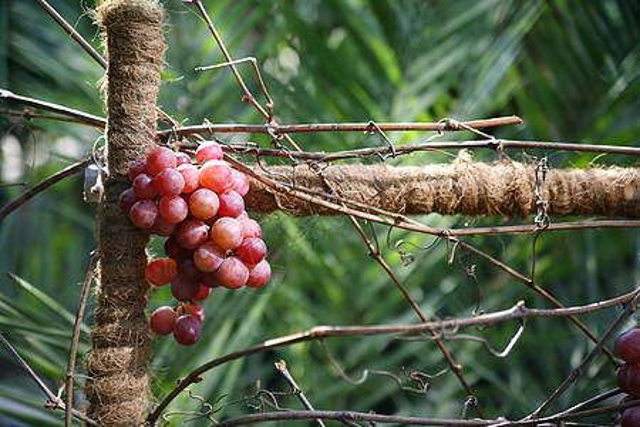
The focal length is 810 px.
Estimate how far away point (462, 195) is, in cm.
70.3
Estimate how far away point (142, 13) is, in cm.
62.8
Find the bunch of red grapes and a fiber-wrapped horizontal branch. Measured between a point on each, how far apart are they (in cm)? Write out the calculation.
Bunch of red grapes: at (195, 232), depth ≈ 58.6 cm
Fiber-wrapped horizontal branch: at (457, 190), depth ≈ 70.7 cm
Offset across the image ≈ 21.2 cm
Depth offset = 70.7 − 58.6 = 12.1 cm
Distance = √(offset across the image² + depth offset²) = √(21.2² + 12.1²) = 24.4 cm
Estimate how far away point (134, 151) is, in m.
0.63
